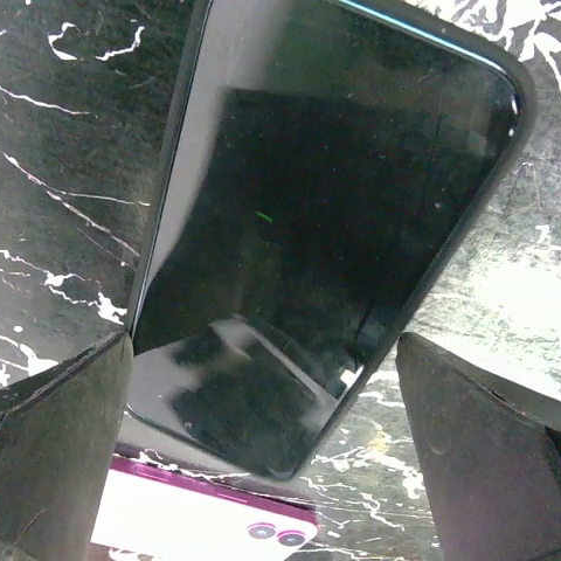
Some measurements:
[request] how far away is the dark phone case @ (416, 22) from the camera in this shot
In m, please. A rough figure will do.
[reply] 0.10
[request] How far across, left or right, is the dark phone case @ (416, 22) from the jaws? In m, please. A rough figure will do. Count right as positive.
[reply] 0.03
